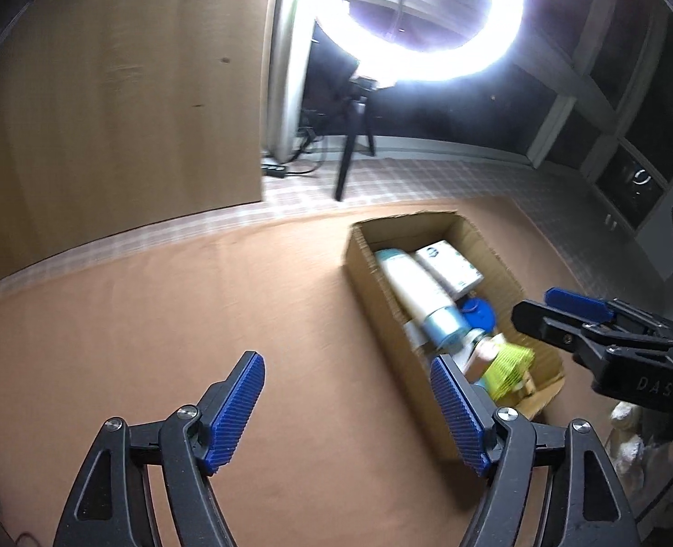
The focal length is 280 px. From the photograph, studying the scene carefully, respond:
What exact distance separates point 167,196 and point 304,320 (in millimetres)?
255

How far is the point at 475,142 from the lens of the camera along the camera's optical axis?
63.0 centimetres

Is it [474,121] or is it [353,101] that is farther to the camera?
[474,121]

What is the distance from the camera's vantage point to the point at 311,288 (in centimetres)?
32.0

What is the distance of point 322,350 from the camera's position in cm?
27.6

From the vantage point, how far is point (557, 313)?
12.9 cm

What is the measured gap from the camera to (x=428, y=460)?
0.22 metres

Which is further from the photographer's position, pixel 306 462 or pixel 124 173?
pixel 124 173

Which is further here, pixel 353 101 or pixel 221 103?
pixel 353 101

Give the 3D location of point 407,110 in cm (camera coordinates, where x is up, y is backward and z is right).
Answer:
(35.0, -51.4, 14.8)

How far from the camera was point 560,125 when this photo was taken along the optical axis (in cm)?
61.0

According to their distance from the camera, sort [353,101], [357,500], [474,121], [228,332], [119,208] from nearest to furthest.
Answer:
[357,500] < [228,332] < [119,208] < [353,101] < [474,121]

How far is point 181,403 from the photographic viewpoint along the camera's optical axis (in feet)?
0.71

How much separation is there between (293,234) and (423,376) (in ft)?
0.78

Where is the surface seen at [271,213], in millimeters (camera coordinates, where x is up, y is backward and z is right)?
(87, -393, -94)

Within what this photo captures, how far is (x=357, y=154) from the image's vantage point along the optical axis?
0.54 metres

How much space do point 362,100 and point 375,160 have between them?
0.522 feet

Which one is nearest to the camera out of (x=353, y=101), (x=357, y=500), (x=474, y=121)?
(x=357, y=500)

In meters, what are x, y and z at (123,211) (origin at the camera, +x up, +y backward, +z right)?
(0.089, -0.307, -0.303)

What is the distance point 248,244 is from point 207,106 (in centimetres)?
18.8

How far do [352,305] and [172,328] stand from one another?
20.2 centimetres

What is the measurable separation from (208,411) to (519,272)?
19.14 inches

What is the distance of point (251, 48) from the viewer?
24.2 centimetres
